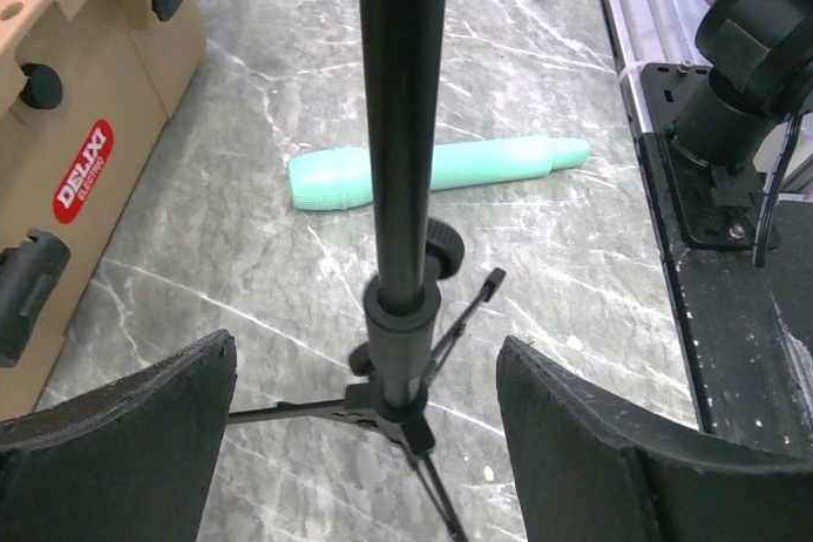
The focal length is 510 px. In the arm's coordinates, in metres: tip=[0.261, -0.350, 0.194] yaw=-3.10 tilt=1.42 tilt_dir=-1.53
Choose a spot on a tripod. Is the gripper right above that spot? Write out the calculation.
Tripod: pixel (397, 360)
Spot straight below the gripper: (366, 344)
Error right in the image ≈ 0.010 m
Error up in the image ≈ -0.006 m
Image right, in the arm's axes = (cos(yaw), sin(yaw)) = (cos(-3.10), sin(-3.10)) = (-0.999, -0.042)
Image up, in the arm's axes = (-sin(yaw), cos(yaw)) = (0.042, -0.999)
Move = error right · image right + error up · image up = 0.010 · (-0.999, -0.042) + (-0.006) · (0.042, -0.999) = (-0.010, 0.006) m
Target = tip + move = (0.261, -0.350) + (-0.010, 0.006) = (0.251, -0.344) m
Distance to move = √((-0.010)² + 0.006²) = 0.012 m
Lined up (within 0.02 m)? 0.012 < 0.02, so yes
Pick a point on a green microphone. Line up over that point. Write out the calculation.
Green microphone: pixel (327, 173)
Spot straight below the gripper: (366, 344)
Error right in the image ≈ -0.040 m
Error up in the image ≈ 0.192 m
Image right, in the arm's axes = (cos(yaw), sin(yaw)) = (cos(-3.10), sin(-3.10)) = (-0.999, -0.042)
Image up, in the arm's axes = (-sin(yaw), cos(yaw)) = (0.042, -0.999)
Move = error right · image right + error up · image up = -0.040 · (-0.999, -0.042) + 0.192 · (0.042, -0.999) = (0.048, -0.190) m
Target = tip + move = (0.261, -0.350) + (0.048, -0.190) = (0.309, -0.540) m
Distance to move = √(0.048² + (-0.190)²) = 0.196 m
Lined up already (within 0.02 m)? 0.196 ≥ 0.02, so no
